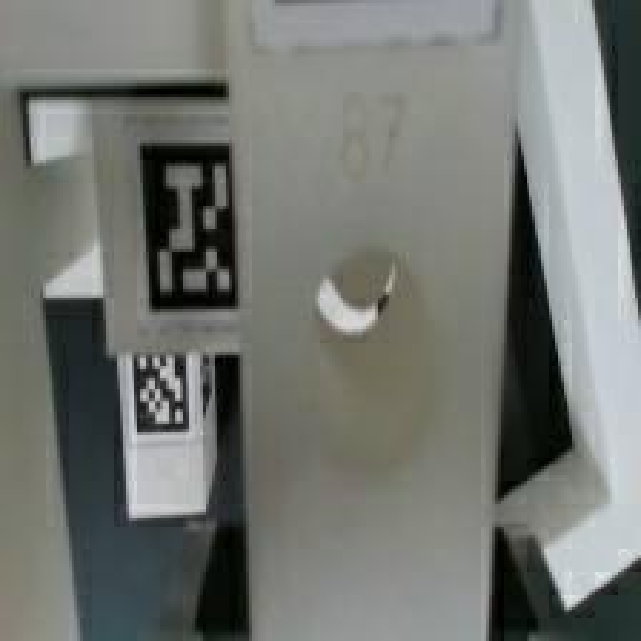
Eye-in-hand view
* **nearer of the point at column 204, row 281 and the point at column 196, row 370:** The point at column 204, row 281
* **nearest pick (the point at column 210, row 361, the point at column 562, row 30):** The point at column 562, row 30
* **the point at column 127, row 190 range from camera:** 3.8 in
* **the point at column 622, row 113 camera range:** 7.6 in
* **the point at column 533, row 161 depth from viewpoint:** 7.4 in
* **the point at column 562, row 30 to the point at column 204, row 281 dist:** 5.4 in
